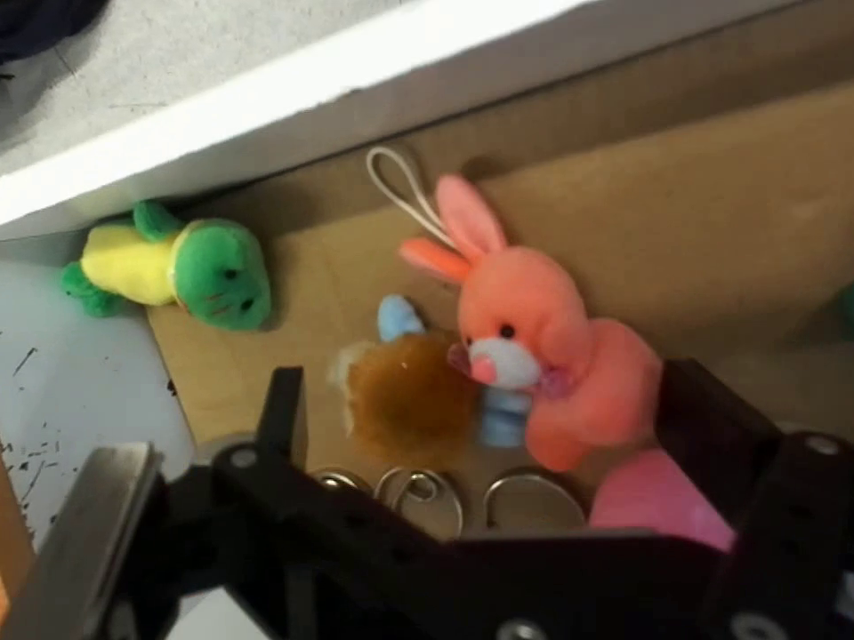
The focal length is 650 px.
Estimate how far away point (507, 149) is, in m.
0.18
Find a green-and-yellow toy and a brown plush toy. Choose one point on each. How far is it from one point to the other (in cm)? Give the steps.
Green-and-yellow toy: at (187, 268), depth: about 21.0 cm
Brown plush toy: at (414, 401), depth: about 20.3 cm
Gap in the image plane: about 8.4 cm
Depth gap = 21.0 - 20.3 = 0.7 cm
Distance = sqrt(gap in the image plane^2 + depth gap^2) = sqrt(8.4^2 + 0.7^2) = 8.4 cm
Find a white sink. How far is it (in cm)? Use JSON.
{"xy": [258, 116], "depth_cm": 13.8}
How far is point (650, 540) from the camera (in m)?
0.09
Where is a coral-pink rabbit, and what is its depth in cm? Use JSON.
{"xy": [596, 373], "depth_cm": 17.5}
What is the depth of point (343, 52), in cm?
12.6
